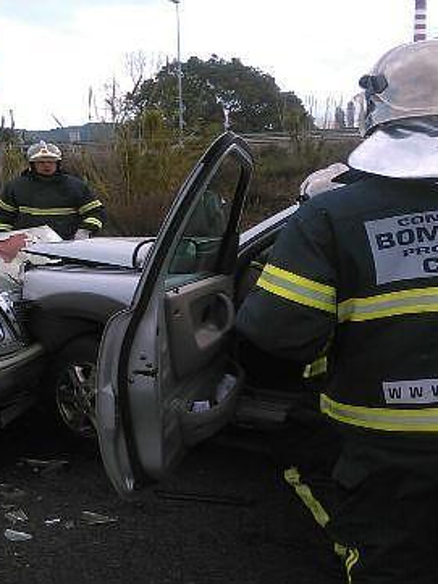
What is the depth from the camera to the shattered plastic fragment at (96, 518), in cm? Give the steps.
Opposite edges: (81, 513), (117, 521)
Actual size across the line of sight ≈ 16.0 cm
Size in the image = sqrt((117 - 81)^2 + (521 - 513)^2) = 37 px
Focal length ≈ 760 px
Distance = focal length * actual size / size in the image = 760 * 16.0 / 37 = 328.6 cm
